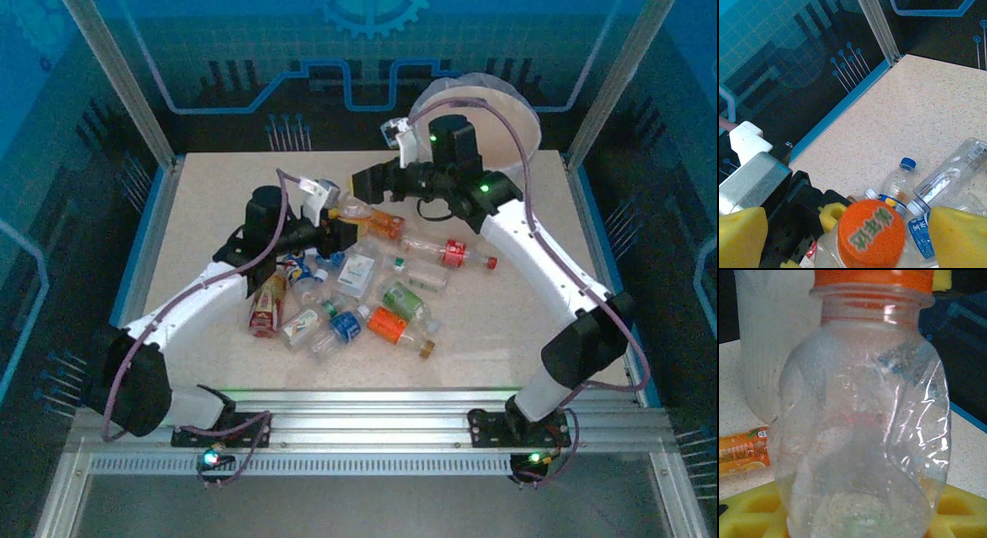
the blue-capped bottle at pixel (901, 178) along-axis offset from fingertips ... 286 mm
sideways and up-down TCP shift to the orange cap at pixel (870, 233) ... Right: 10 mm, down: 8 mm
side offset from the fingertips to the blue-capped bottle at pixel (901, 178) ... Right: 113 mm
